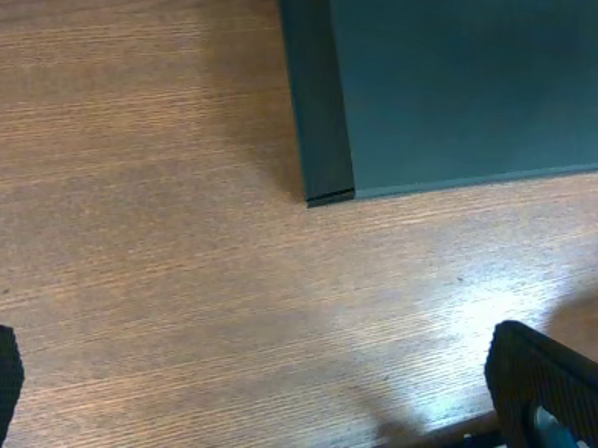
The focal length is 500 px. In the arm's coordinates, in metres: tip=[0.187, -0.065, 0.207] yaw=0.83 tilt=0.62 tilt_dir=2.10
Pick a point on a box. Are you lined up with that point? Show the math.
Box: at (464, 64)
Spot straight below the gripper: (180, 271)
Gap right in the picture ≈ 0.146 m
Gap up in the picture ≈ 0.119 m
Picture right, in the arm's axes = (cos(yaw), sin(yaw)) = (cos(0.83), sin(0.83)) = (0.675, 0.738)
Picture up, in the arm's axes = (-sin(yaw), cos(yaw)) = (-0.738, 0.675)
Move = gap right × picture right + gap up × picture up = 0.146 × (0.675, 0.738) + 0.119 × (-0.738, 0.675) = (0.011, 0.188) m
New position = tip + move = (0.187, -0.065) + (0.011, 0.188) = (0.198, 0.123) m
Distance to move = √(0.011² + 0.188²) = 0.188 m
Lined up (within 0.02 m)? 0.188 ≥ 0.02, so no
